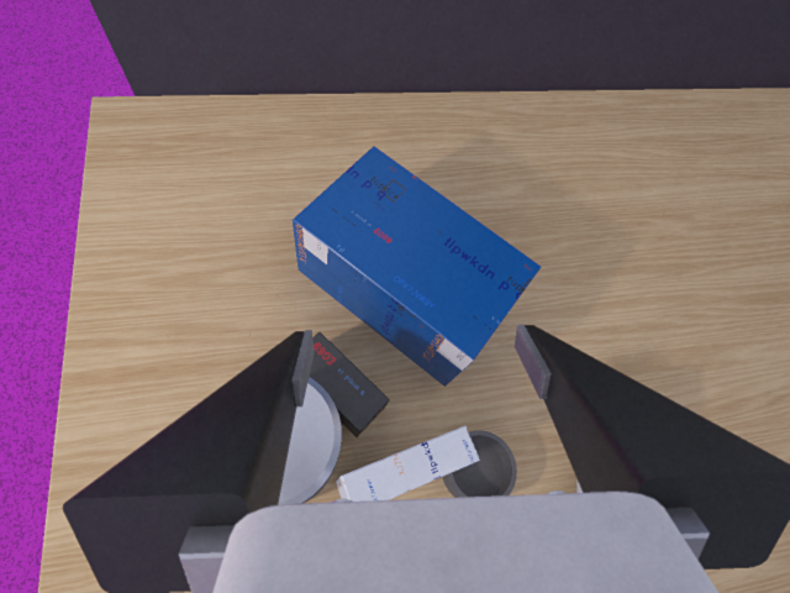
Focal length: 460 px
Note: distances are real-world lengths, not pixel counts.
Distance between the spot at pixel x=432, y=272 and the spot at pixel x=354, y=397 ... 10.4 centimetres
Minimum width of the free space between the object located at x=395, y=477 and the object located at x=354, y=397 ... 2.4 centimetres
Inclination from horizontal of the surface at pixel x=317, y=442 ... 0°
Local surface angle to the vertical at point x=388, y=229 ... 90°
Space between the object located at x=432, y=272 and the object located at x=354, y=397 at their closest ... 3.8 centimetres
